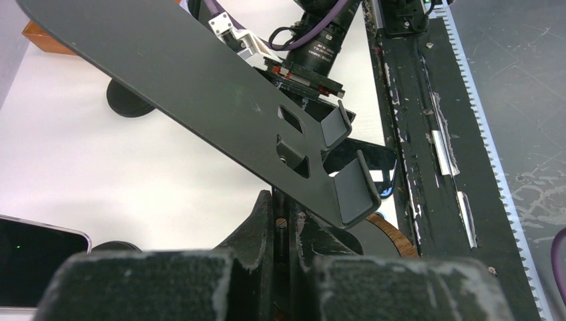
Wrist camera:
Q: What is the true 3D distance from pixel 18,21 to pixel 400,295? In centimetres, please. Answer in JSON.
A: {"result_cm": 86.7}
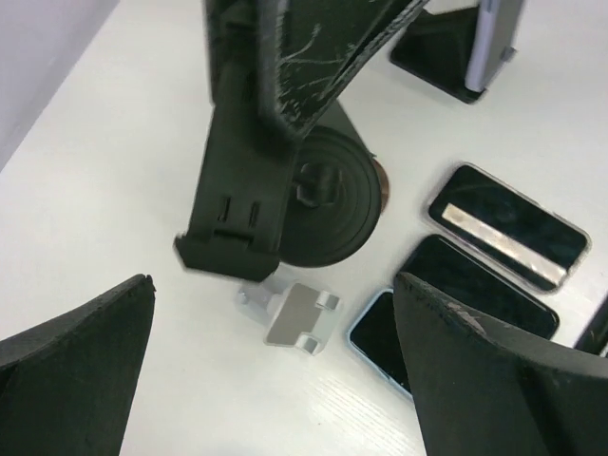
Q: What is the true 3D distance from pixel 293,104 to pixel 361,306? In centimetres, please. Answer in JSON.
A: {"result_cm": 36.7}
